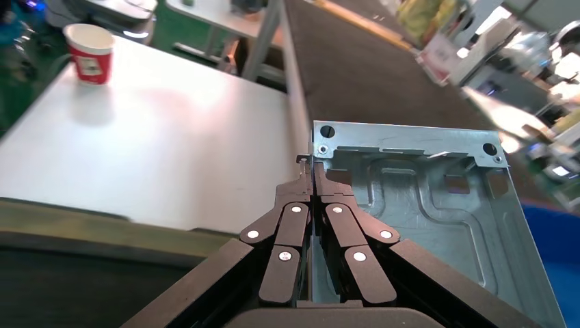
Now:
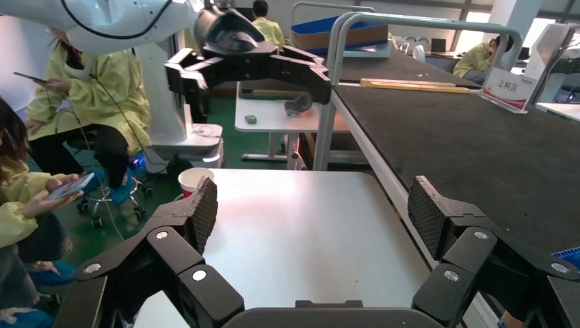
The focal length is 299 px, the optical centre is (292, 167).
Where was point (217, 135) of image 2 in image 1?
[148, 9]
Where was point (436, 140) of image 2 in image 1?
[357, 80]
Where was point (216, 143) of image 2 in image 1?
[144, 17]
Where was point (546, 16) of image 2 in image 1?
[507, 8]
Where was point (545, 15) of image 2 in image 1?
[507, 7]
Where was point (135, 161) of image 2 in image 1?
[31, 4]
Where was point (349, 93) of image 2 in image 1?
[297, 5]
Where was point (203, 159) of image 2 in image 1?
[124, 31]
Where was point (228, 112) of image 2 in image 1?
out of view
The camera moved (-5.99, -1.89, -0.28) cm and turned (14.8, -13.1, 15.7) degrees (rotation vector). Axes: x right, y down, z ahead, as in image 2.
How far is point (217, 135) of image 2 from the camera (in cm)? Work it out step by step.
In image 1: (148, 9)
Lens distortion: small
With the camera's turn undone = (148, 9) rotated by (-14.8, 13.1, -15.7) degrees = (211, 134)
Shift in x = 211 - 217 = -6 px, too small to triangulate
Depth by eye ≈ 231.3 cm
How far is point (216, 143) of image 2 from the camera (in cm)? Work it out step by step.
In image 1: (144, 17)
Lens distortion: small
With the camera's turn undone = (144, 17) rotated by (-14.8, 13.1, -15.7) degrees = (209, 141)
Shift in x = 209 - 216 = -7 px, too small to triangulate
Depth by eye ≈ 221.8 cm
